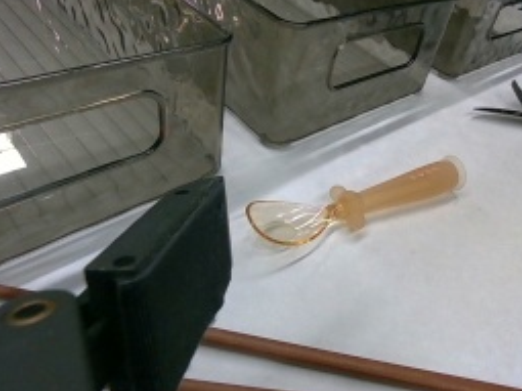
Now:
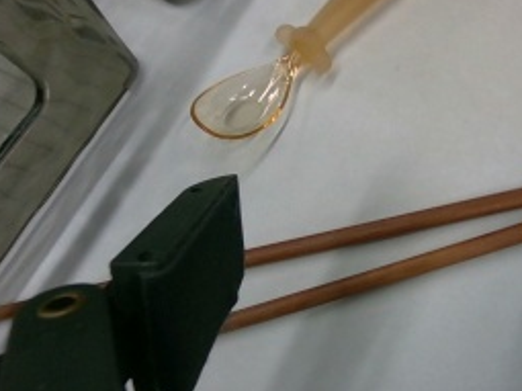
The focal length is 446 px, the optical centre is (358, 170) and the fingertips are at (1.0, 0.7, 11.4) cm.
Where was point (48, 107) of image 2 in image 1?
[141, 164]
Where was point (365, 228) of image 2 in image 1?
[340, 358]
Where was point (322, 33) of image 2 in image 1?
[365, 202]
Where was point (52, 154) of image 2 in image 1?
[122, 195]
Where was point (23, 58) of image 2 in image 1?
[163, 120]
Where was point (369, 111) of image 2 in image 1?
[379, 272]
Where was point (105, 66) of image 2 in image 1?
[198, 158]
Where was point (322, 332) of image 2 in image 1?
out of view
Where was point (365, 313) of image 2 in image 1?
out of view
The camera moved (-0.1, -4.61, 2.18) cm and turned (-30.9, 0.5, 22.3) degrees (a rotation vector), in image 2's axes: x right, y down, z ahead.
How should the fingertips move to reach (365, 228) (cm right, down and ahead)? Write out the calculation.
Match in image 1: (340, 358)
Lens distortion: small
Corrected for the turn = (340, 358) rotated by (30.9, -0.5, -22.3) degrees = (360, 107)
Disparity in y = 107 − 228 = -121 px
Pixels from centre = 107 − 170 = -63 px
Depth = (focal length × move down − pixels from centre × move ahead) ÷ disparity = (446 × (-4.61) − (-63) × 2.18) ÷ (-121) = (-2056.06 − (-137.34)) ÷ (-121) = -1918.72 ÷ (-121) = 15.9 cm
Right of the camera = (x − centre x) × depth ÷ focal length = (365 − 358) × 15.9 ÷ 446 = 0.2 cm
Down from the camera = (y − centre y) × depth ÷ focal length = (228 − 170) × 15.9 ÷ 446 = 2.1 cm
Offset = (right, down, depth) − fingertips = (0.2, 2.1, 15.9) − (1.0, 0.7, 11.4) = (-0.8, 1.4, 4.5) cm
Between the fingers? no
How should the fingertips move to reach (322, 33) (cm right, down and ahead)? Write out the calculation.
Match in image 1: (365, 202)
Lens distortion: small
Corrected for the turn = (365, 202) rotated by (30.9, -0.5, -22.3) degrees = (324, -53)
Disparity in y = -53 − 33 = -86 px
Pixels from centre = -53 − 170 = -223 px
Depth = (focal length × move down − pixels from centre × move ahead) ÷ disparity = (446 × (-4.61) − (-223) × 2.18) ÷ (-86) = (-2056.06 − (-486.14)) ÷ (-86) = -1569.92 ÷ (-86) = 18.3 cm
Right of the camera = (x − centre x) × depth ÷ focal length = (322 − 358) × 18.3 ÷ 446 = -1.5 cm
Down from the camera = (y − centre y) × depth ÷ focal length = (33 − 170) × 18.3 ÷ 446 = -5.6 cm
Offset = (right, down, depth) − fingertips = (-1.5, -5.6, 18.3) − (1.0, 0.7, 11.4) = (-2.5, -6.3, 6.9) cm
Between the fingers? no
